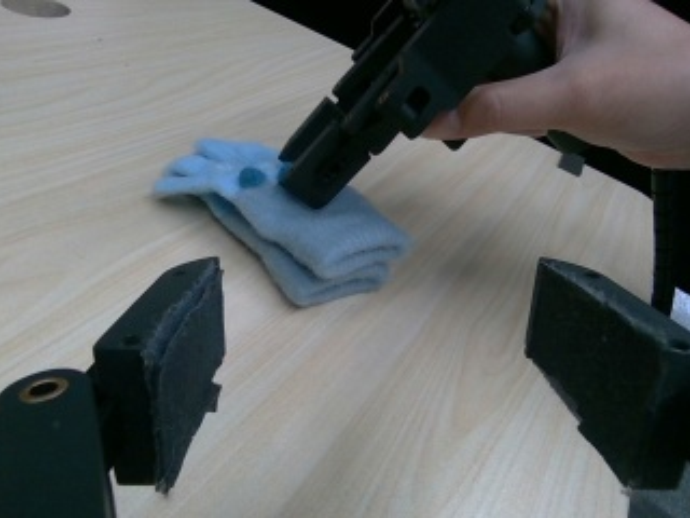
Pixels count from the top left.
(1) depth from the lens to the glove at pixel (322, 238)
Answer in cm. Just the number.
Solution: 20.6
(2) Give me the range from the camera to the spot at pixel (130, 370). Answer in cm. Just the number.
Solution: 6.6
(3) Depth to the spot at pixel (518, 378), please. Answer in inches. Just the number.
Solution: 8.6
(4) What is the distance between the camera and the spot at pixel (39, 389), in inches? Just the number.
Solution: 2.5
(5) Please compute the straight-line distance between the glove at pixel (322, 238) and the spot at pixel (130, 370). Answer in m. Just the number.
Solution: 0.144
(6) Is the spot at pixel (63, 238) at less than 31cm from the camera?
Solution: yep
